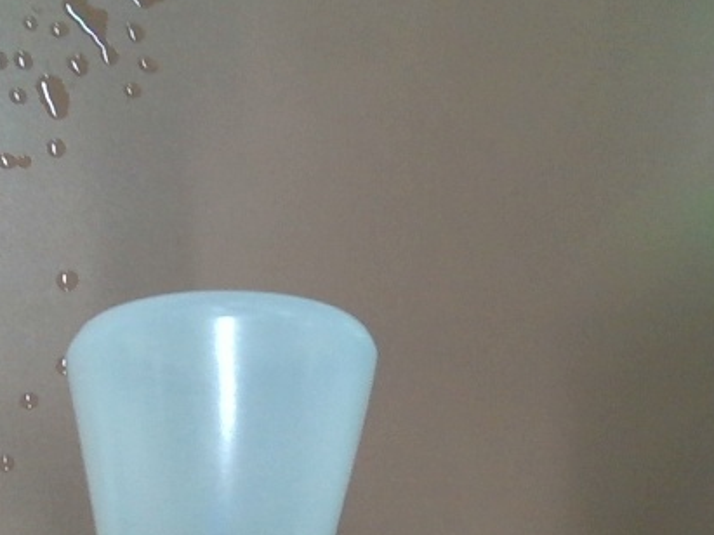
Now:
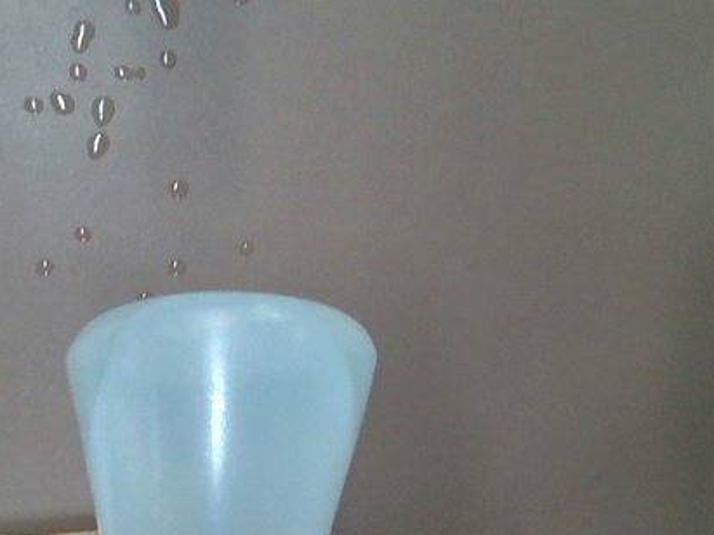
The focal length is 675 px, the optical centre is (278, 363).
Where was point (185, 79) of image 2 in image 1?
[74, 168]
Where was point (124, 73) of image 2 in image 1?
[7, 161]
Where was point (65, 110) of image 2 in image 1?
out of view
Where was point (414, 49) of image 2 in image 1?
[311, 144]
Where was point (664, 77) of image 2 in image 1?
[551, 174]
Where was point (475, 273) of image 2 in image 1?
[389, 365]
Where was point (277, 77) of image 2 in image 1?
[172, 168]
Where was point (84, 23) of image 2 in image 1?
out of view
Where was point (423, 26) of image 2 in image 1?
[318, 123]
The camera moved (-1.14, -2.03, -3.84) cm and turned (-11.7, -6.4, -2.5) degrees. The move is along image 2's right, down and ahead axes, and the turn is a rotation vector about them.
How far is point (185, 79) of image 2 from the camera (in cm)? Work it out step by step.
Same point in image 1: (74, 168)
Lens distortion: small
With the camera's turn undone = (74, 168) rotated by (11.7, 6.4, 2.5) degrees = (153, 7)
Shift in y = 7 - 79 = -72 px
Pixels from centre = 7 - 363 = -356 px
Depth = (focal length * move down - pixels from centre * move ahead) / shift = (675 * (-2.03) - (-356) * (-3.84)) / (-72) = (-1370.25 - 1367.04) / (-72) = -2737.29 / (-72) = 38.0 cm
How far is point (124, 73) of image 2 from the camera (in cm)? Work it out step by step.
Same point in image 1: (7, 161)
Lens distortion: small
With the camera's turn undone = (7, 161) rotated by (11.7, 6.4, 2.5) degrees = (84, -1)
Shift in y = -1 - 73 = -74 px
Pixels from centre = -1 - 363 = -364 px
Depth = (focal length * move down - pixels from centre * move ahead) / shift = (675 * (-2.03) - (-364) * (-3.84)) / (-74) = (-1370.25 - 1397.76) / (-74) = -2768.01 / (-74) = 37.4 cm
